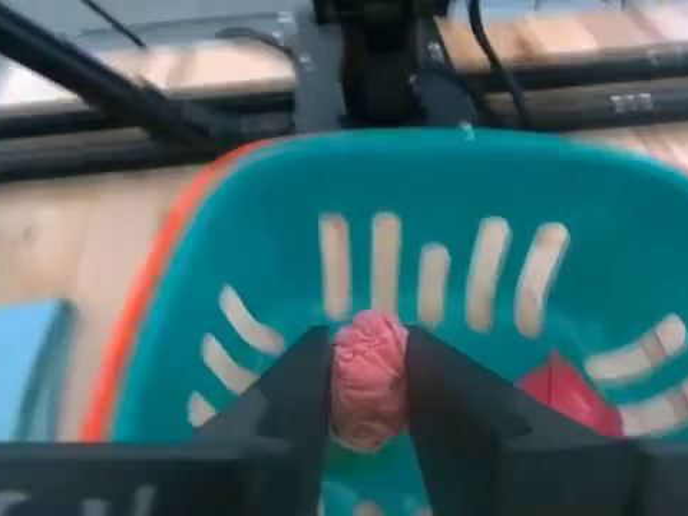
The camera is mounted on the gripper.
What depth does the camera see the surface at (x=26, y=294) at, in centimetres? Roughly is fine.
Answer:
28
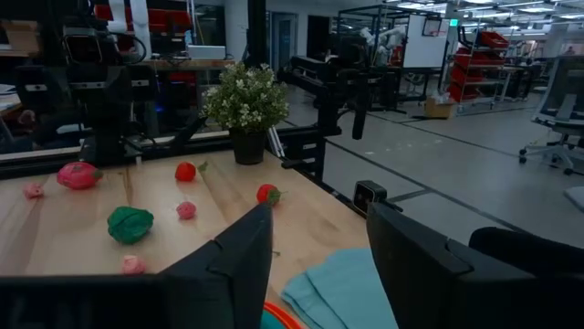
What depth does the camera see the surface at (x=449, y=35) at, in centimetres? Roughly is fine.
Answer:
432
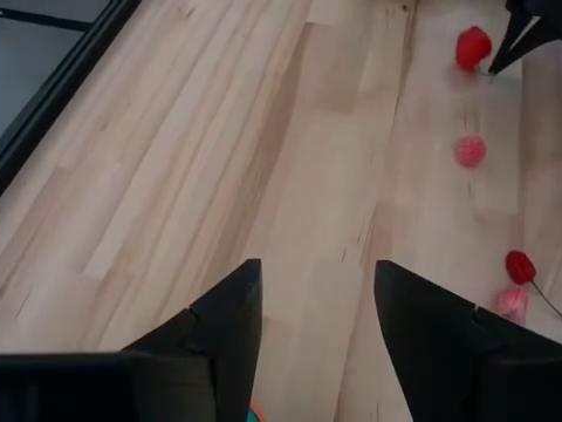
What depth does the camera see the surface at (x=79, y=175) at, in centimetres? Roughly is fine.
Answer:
41
